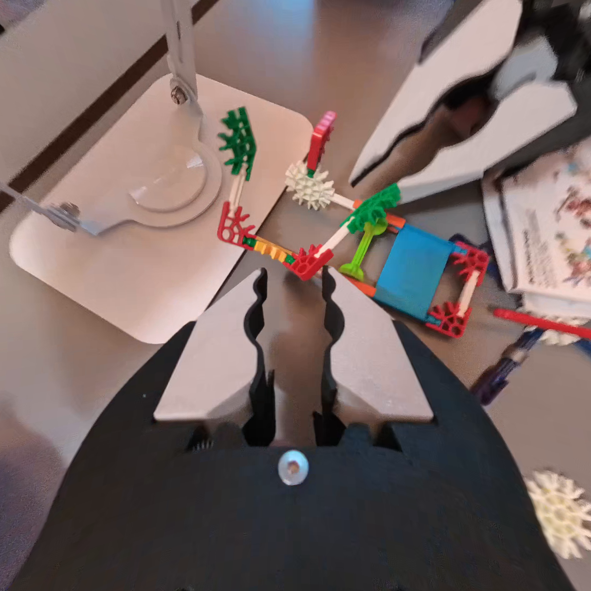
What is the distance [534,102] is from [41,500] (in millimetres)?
342

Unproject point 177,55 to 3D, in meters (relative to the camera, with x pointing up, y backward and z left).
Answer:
(0.173, -0.179, 0.085)

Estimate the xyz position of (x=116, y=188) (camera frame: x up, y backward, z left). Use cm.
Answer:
(8.6, -19.9, 14.3)

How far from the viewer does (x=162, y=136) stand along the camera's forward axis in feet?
0.703

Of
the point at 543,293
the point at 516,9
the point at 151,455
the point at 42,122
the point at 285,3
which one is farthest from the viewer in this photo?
the point at 285,3

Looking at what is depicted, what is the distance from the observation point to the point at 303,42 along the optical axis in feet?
0.820

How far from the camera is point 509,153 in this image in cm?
12.9

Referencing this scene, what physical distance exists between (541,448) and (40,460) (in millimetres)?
302

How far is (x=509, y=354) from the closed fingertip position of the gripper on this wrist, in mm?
148

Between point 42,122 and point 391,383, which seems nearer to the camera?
point 391,383

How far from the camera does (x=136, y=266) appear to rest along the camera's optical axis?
0.603 ft

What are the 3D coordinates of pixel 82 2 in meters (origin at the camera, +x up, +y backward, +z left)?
(0.330, -0.279, 0.240)

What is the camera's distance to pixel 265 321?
6.82 inches

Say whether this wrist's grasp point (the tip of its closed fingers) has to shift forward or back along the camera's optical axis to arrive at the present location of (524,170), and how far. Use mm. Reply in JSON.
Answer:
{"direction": "forward", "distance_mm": 30}

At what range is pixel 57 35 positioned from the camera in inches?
10.41

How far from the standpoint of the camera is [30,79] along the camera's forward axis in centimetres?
24.7

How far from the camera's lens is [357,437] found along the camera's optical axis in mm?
57

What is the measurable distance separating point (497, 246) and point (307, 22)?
0.966ft

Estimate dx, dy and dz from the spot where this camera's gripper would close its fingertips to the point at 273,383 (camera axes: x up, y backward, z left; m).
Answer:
(-0.073, -0.010, 0.015)

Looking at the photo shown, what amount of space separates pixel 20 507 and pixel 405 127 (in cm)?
31.0

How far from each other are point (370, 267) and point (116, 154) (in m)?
0.233

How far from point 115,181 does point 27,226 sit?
75 mm

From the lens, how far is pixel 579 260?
6.19 inches

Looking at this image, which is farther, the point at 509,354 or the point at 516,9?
the point at 509,354

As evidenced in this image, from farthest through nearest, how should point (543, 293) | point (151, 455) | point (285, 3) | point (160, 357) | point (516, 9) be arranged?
point (285, 3) > point (543, 293) > point (516, 9) > point (160, 357) > point (151, 455)

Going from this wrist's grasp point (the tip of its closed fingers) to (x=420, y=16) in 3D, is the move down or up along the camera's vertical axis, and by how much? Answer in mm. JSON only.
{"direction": "up", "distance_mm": 271}

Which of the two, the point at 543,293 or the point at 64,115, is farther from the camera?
the point at 64,115
